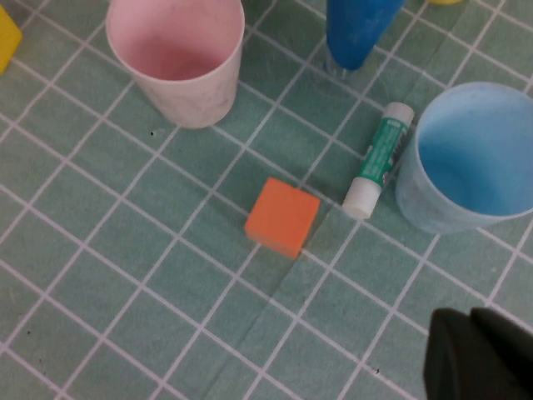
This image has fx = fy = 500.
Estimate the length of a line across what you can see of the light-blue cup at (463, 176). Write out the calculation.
Real span: about 9.2 cm
Edges: (463, 84), (463, 231)
Span in the image = 231 - 84 = 147 px
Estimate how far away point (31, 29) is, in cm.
39.4
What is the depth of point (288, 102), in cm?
38.1
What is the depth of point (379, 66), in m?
0.39
